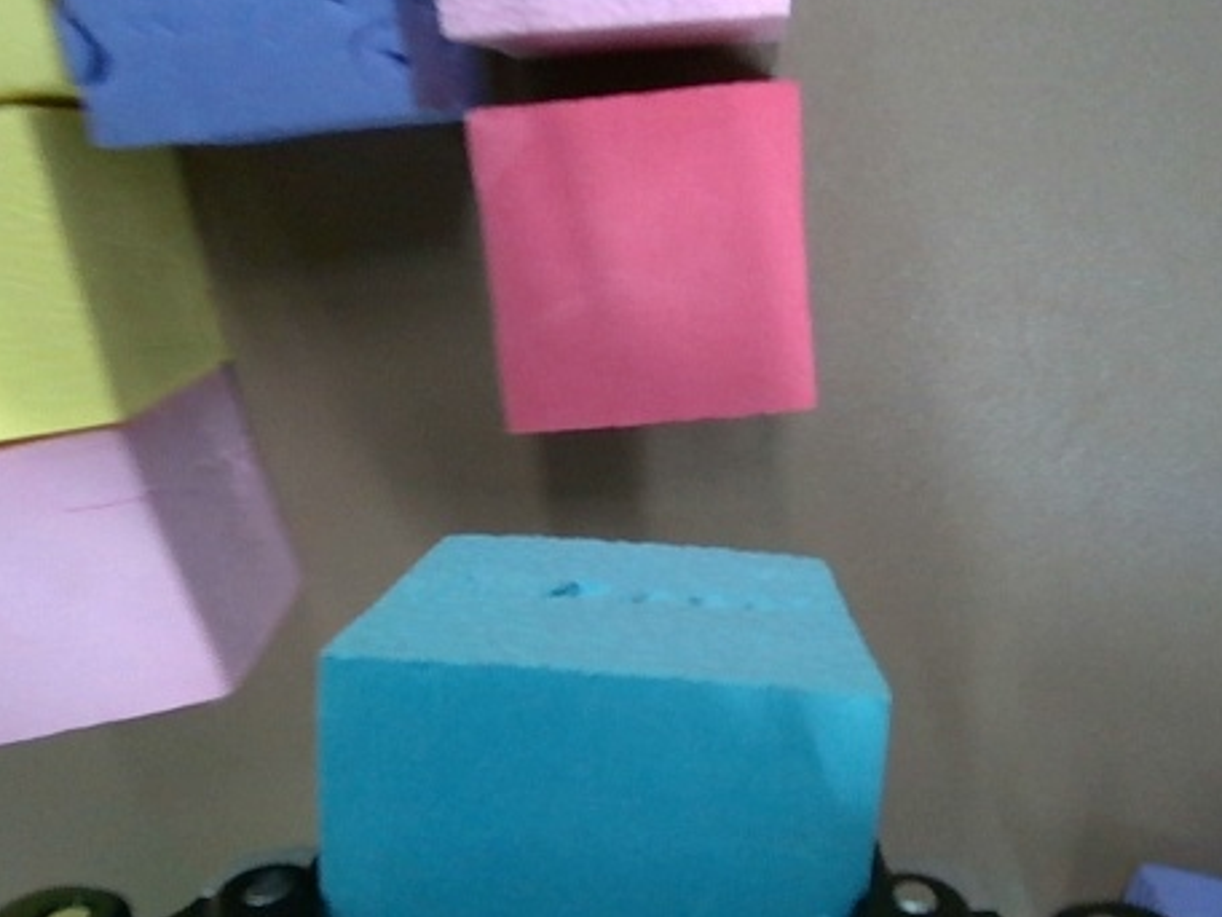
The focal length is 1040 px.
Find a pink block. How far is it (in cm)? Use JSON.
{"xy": [641, 213], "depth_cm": 18.4}
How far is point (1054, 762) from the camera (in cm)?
28.0
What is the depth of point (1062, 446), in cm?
25.3
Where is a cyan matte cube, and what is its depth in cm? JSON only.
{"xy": [601, 757], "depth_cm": 10.4}
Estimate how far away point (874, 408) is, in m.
0.25
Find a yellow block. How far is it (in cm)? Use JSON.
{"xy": [12, 269], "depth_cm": 18.3}
